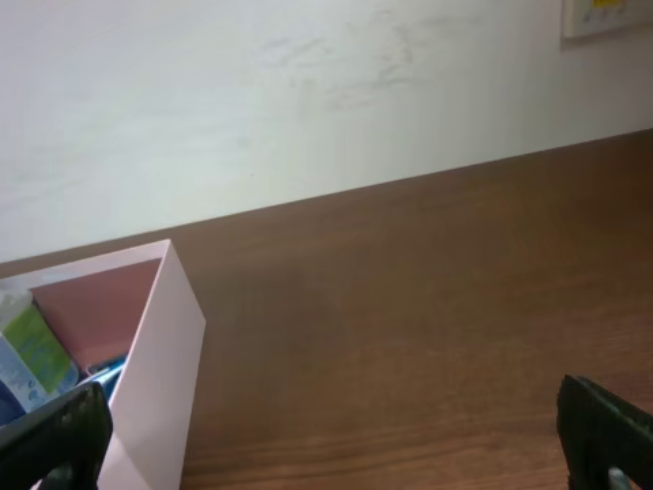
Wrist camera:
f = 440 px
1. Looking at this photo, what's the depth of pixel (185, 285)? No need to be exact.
15 in
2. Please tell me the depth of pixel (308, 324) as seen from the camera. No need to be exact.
15 in
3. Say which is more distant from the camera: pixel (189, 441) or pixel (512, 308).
Pixel (512, 308)
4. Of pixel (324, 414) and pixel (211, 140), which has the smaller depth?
Pixel (324, 414)
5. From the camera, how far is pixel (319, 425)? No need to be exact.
12 in
